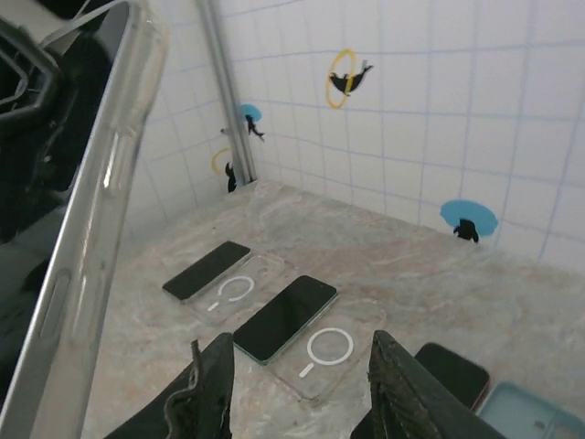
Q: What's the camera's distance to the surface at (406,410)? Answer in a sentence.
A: The distance from the camera to the surface at (406,410) is 6.8 cm.
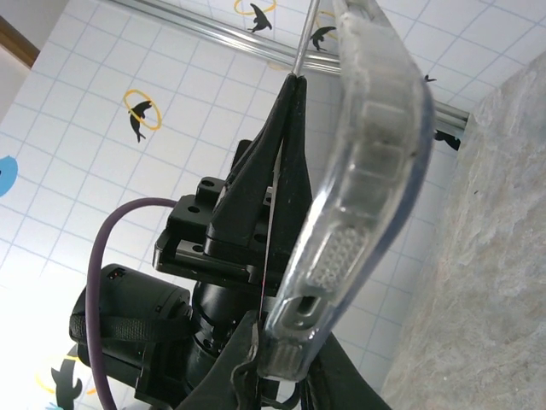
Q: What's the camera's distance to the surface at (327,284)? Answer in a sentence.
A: The distance from the camera to the surface at (327,284) is 5.4 cm.
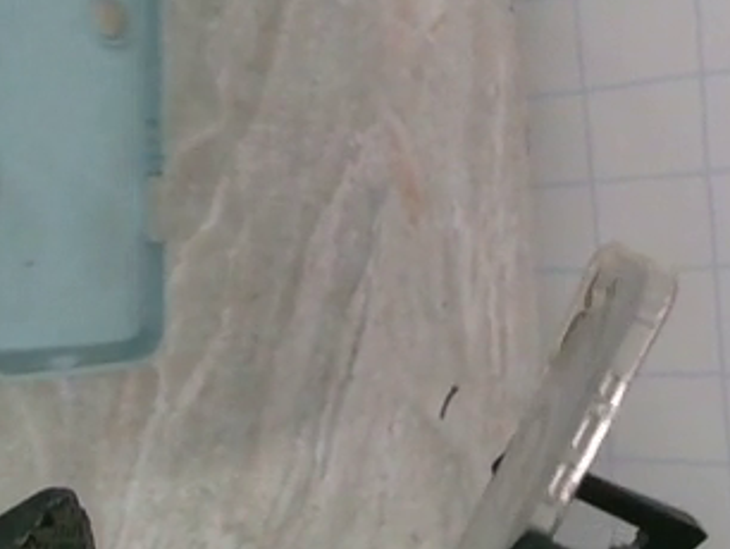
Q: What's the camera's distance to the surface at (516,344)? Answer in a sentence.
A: The distance from the camera to the surface at (516,344) is 61.7 cm.
